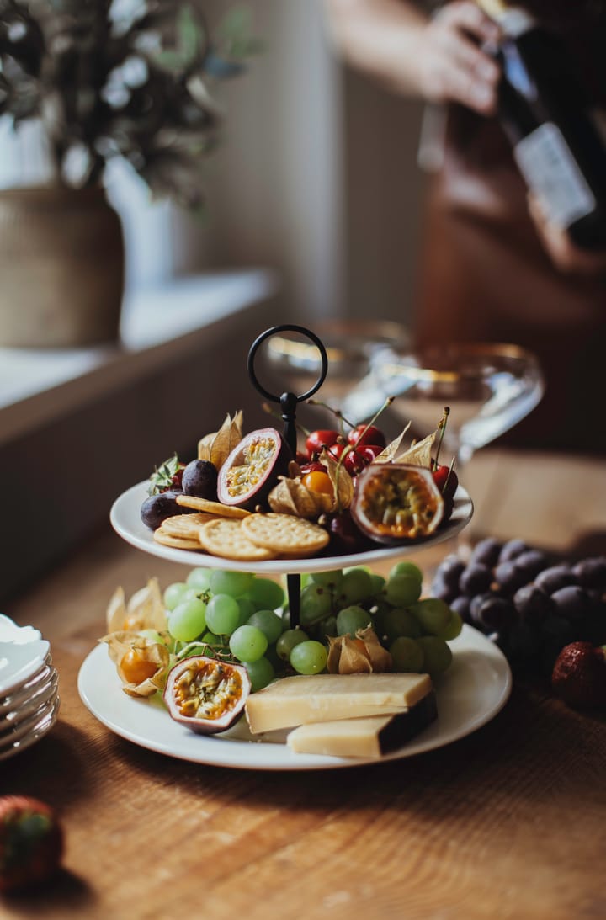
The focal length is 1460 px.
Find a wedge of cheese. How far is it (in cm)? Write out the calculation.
Location: (332, 699)
Endpoints: (246, 710), (431, 686)
Size in pixels = sqrt((431 - 246)^2 + (710 - 686)^2) = 187 px
Real size ≈ 11.2 cm
Distance = focal length * real size / size in pixels = 1460 * 11.2 / 187 = 87.4 cm
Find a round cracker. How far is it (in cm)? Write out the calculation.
Location: (285, 534)
Endpoints: (240, 524), (327, 542)
Size in pixels = sqrt((327 - 240)^2 + (542 - 524)^2) = 89 px
Real size ≈ 5.2 cm
Distance = focal length * real size / size in pixels = 1460 * 5.2 / 89 = 85.3 cm
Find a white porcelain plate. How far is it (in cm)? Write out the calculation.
Location: (247, 751)
Endpoints: (100, 721), (505, 699)
Size in pixels = sqrt((505 - 100)^2 + (721 - 699)^2) = 406 px
Real size ≈ 25.3 cm
Distance = focal length * real size / size in pixels = 1460 * 25.3 / 406 = 91.0 cm
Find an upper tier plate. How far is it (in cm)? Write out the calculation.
Location: (275, 566)
Endpoints: (118, 533), (457, 533)
Size in pixels = 457 - 118 = 339 px
Real size ≈ 20.2 cm
Distance = focal length * real size / size in pixels = 1460 * 20.2 / 339 = 87.0 cm
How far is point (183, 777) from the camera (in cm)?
88.5
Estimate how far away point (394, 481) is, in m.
0.881
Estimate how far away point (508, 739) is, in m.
0.931
